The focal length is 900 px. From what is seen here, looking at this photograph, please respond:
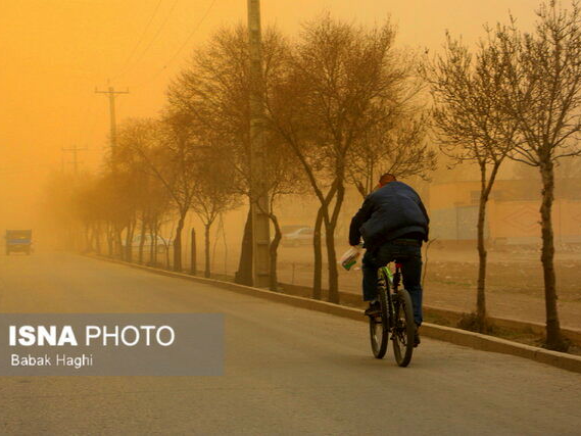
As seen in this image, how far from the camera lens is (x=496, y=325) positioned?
13.7m

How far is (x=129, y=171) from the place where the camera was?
51383 millimetres

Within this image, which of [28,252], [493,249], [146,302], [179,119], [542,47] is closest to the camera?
[542,47]

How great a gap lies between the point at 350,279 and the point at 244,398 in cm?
2499

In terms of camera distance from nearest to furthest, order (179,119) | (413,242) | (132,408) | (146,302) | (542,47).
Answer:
1. (132,408)
2. (413,242)
3. (542,47)
4. (146,302)
5. (179,119)

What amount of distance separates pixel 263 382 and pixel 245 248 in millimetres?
19751

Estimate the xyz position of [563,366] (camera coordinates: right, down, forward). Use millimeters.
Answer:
(2909, 1580, 9586)

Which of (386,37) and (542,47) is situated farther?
(386,37)

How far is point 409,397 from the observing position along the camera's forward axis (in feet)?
25.0

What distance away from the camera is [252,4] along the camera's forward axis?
24372 mm

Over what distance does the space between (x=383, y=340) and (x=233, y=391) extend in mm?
2490

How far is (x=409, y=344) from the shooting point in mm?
9089

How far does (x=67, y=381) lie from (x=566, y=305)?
12893mm

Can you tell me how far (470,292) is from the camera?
76.2 feet

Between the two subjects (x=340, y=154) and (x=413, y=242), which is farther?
(x=340, y=154)

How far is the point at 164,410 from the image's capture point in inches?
279

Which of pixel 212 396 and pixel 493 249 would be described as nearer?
pixel 212 396

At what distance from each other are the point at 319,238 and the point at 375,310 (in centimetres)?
1276

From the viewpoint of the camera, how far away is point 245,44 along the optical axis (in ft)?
85.7

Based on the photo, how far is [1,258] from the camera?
62.9 m

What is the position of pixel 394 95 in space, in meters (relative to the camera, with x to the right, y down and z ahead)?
(2.33, -2.74, 20.10)

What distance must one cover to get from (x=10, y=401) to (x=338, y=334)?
6.34m

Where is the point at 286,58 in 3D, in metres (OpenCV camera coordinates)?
(-0.10, -3.87, 21.91)
